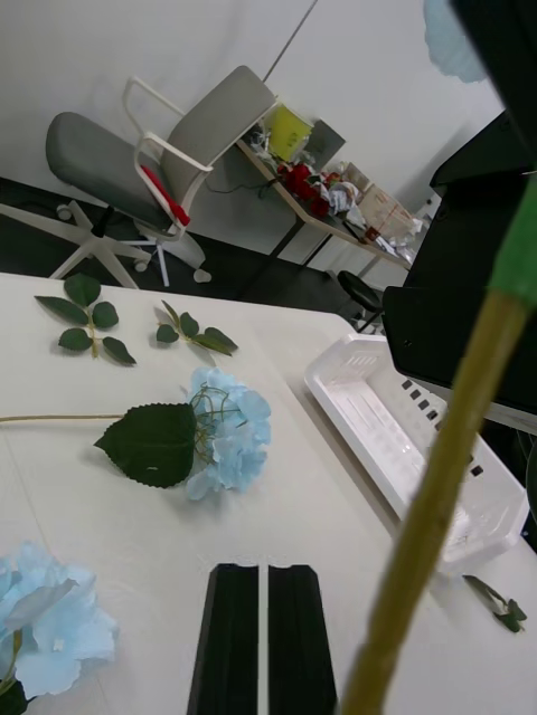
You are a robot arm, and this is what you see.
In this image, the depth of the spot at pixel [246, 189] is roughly 2692 mm.
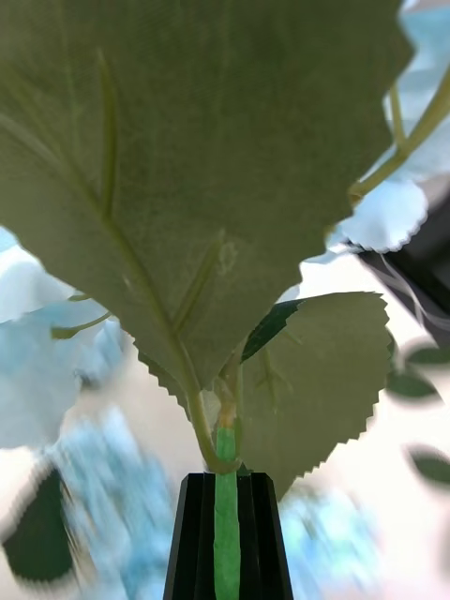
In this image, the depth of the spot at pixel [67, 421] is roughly 417 mm.
